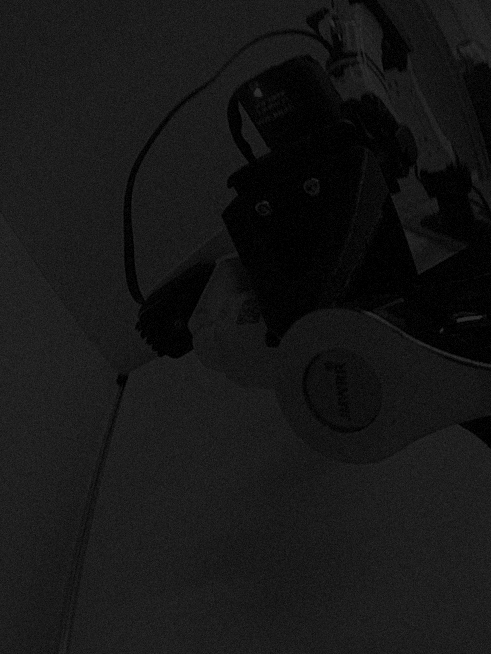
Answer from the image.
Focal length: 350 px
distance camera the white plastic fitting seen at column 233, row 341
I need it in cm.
11.5 cm
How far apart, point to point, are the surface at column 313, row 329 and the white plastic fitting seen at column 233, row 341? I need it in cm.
5.1 cm
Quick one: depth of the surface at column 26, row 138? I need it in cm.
54.9 cm
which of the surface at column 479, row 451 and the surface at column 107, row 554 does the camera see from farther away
the surface at column 107, row 554
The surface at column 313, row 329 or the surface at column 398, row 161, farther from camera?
the surface at column 398, row 161
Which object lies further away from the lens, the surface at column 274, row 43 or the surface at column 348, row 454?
the surface at column 274, row 43
